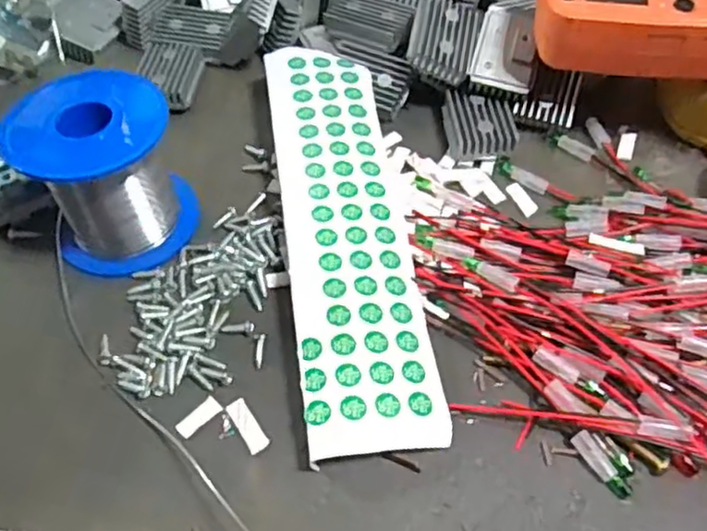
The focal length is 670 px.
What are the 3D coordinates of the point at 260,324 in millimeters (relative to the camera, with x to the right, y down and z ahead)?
(-40, 25, 285)

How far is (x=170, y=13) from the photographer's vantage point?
406 mm

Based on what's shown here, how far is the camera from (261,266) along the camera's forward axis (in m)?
0.301

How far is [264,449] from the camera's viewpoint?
251 millimetres

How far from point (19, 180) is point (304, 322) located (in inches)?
6.09

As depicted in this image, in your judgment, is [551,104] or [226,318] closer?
[226,318]

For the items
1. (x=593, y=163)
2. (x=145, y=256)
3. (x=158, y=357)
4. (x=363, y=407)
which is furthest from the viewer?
(x=593, y=163)

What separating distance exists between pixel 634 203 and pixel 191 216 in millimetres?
209

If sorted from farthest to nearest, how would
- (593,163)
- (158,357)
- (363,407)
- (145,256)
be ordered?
(593,163), (145,256), (158,357), (363,407)

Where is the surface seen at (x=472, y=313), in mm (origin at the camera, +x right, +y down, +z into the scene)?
(50, 20, 278)

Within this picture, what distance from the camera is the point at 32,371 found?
0.274 metres

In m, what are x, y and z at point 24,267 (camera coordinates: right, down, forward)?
(-0.149, 0.001, 0.306)

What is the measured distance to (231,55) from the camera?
1.275 ft

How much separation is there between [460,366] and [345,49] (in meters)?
0.196

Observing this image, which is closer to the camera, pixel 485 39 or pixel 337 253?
pixel 337 253

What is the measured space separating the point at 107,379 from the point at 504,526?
16.0 cm

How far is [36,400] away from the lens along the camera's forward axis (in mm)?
267

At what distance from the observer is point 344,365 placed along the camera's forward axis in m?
0.253

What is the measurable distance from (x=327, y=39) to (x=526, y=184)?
0.151 meters

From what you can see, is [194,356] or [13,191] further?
[13,191]

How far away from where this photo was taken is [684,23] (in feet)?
0.960

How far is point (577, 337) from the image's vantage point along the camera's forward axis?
26.6 centimetres
